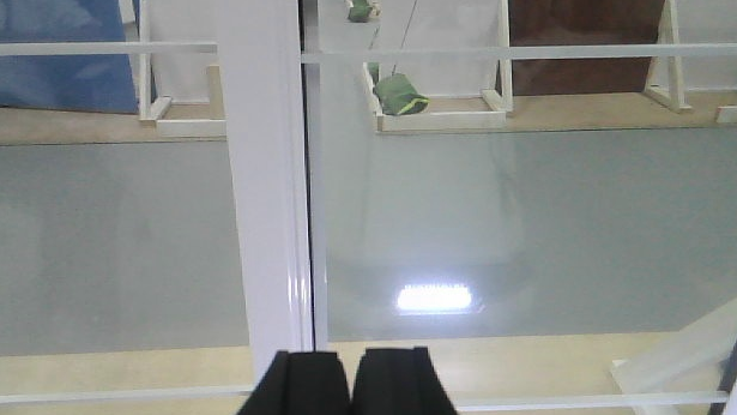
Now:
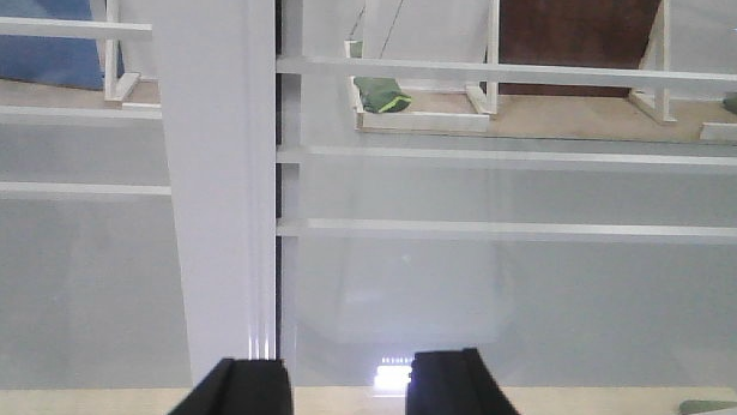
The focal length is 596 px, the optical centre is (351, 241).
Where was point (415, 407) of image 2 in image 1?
on the gripper
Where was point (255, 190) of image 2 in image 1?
[282, 5]
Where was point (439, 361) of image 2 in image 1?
on the gripper
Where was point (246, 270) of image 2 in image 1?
[277, 90]
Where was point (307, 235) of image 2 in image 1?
[328, 56]
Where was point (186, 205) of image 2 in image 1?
[224, 24]
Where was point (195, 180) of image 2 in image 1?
out of view
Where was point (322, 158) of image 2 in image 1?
out of view
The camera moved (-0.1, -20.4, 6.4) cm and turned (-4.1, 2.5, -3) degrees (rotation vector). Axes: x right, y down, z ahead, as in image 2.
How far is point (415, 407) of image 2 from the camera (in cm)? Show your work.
In image 1: it moves with the camera, so can't triangulate
Estimated depth: about 9.7 cm
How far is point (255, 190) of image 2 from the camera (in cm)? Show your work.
In image 1: (282, 5)
Lens distortion: small
With the camera's turn undone = (282, 5) rotated by (4.1, -2.5, 3) degrees = (267, -52)
Shift in y = -52 - 190 = -242 px
Pixels from centre = -52 - 241 = -293 px
Depth = (focal length * move down - pixels from centre * move ahead) / shift = (596 * (-20.4) - (-293) * 6.4) / (-242) = (-12158.4 - (-1875.2)) / (-242) = -10283.2 / (-242) = 42.5 cm
